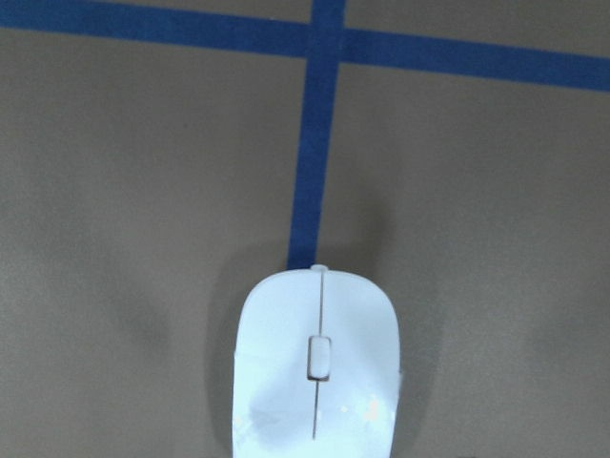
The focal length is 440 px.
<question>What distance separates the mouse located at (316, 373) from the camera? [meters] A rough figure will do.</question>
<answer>0.15 m</answer>
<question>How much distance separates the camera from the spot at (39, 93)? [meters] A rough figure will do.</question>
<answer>0.14 m</answer>
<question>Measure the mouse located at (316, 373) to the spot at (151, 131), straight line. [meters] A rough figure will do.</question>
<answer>0.10 m</answer>
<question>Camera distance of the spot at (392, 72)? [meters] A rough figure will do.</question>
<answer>0.14 m</answer>
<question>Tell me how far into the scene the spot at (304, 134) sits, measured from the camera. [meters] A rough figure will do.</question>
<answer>0.14 m</answer>
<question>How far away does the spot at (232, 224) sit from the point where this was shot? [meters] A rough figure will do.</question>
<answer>0.15 m</answer>
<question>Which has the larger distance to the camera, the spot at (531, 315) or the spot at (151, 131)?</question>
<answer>the spot at (531, 315)</answer>
